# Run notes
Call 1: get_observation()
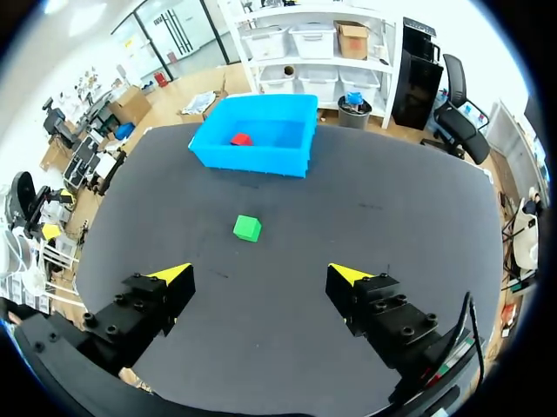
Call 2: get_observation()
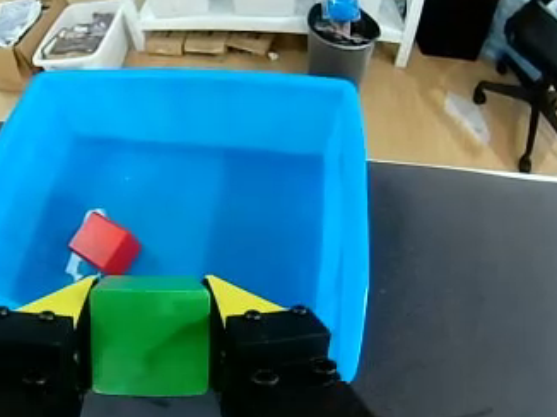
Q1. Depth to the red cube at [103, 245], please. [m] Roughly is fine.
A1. 0.19

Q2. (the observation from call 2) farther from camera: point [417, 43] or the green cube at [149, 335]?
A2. point [417, 43]

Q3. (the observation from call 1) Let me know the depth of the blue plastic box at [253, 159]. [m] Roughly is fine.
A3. 0.31

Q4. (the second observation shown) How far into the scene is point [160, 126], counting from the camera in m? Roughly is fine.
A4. 0.24

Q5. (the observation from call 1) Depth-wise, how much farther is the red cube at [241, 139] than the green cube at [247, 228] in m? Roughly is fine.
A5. 0.09

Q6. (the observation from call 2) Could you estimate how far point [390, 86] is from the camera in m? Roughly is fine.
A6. 1.30

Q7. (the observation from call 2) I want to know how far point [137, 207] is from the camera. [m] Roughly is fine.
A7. 0.24

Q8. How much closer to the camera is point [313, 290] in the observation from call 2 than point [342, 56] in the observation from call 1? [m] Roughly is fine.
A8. 0.65

